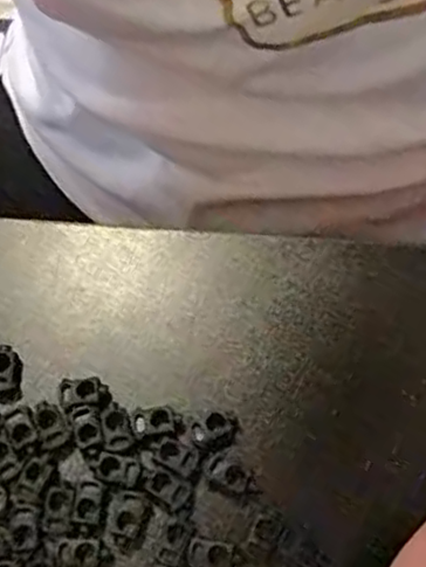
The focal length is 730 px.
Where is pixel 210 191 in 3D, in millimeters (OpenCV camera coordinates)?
(-2, -45, 352)

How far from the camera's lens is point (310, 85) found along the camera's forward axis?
27.0 cm

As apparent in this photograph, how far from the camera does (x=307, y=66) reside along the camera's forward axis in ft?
0.85

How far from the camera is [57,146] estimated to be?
405 millimetres

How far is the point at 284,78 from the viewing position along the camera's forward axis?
0.883 feet

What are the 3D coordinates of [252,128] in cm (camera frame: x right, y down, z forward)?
(1.6, -6.7, 31.3)

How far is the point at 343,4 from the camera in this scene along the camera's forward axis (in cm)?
23.0

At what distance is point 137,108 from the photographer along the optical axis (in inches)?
13.29

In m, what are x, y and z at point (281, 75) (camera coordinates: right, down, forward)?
(0.025, -0.076, 0.267)

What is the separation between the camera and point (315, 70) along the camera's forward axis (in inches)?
10.30

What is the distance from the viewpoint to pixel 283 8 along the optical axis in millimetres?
235

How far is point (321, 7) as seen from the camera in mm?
233
